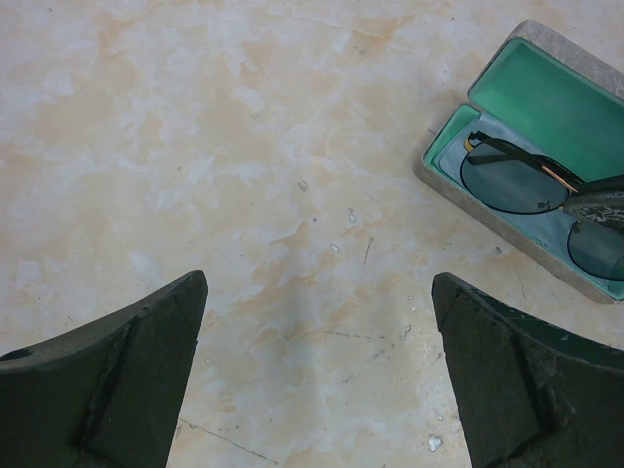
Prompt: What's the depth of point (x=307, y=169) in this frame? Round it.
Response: 11in

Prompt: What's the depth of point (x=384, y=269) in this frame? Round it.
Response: 10in

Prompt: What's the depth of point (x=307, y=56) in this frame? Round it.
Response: 12in

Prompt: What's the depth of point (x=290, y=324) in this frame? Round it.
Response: 9in

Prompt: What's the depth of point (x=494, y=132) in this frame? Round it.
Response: 10in

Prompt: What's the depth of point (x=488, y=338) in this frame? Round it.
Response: 4in

